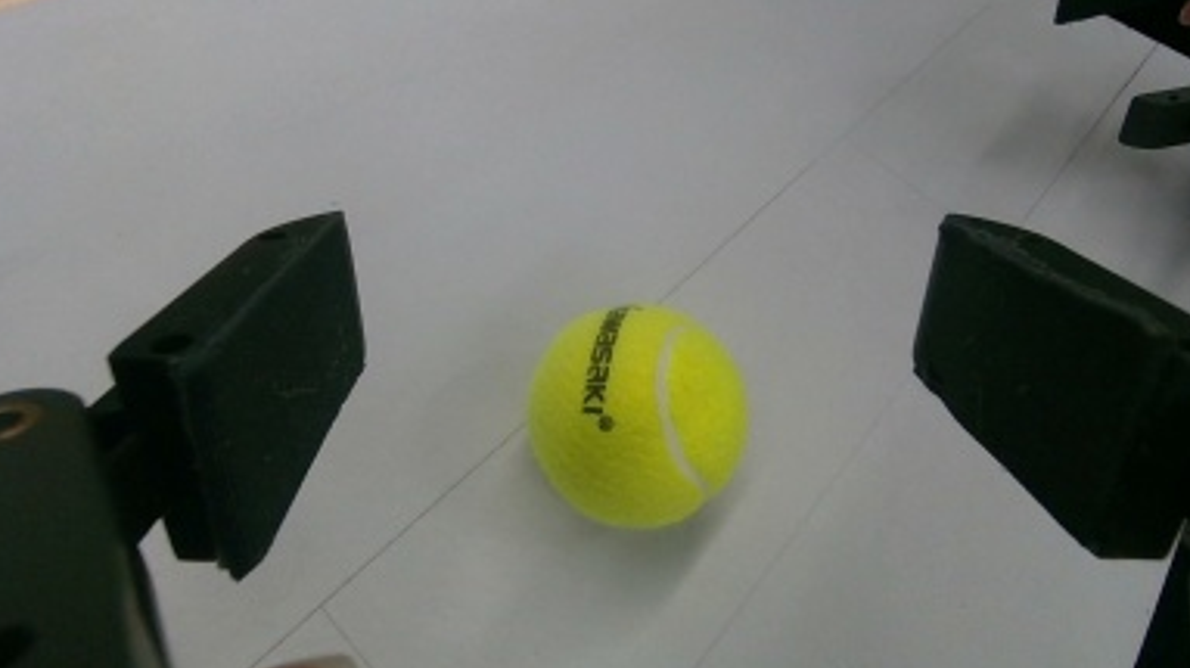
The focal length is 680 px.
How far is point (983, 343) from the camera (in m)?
0.085
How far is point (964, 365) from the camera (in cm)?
8.9
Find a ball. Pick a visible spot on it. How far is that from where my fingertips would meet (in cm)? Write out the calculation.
Where the fingertips would meet: at (626, 278), depth: about 10.8 cm
Ball: at (641, 417), depth: about 17.8 cm
Forward = object depth - fingertip depth = 17.8 - 10.8 = 7.0 cm
Right of the fingertips: about 0.7 cm
Down from the fingertips: about 3.4 cm
Total distance = sqrt(forward^2 + right^2 + down^2) = sqrt(7.0^2 + 0.7^2 + 3.4^2) = 7.8 cm
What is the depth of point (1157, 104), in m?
0.253
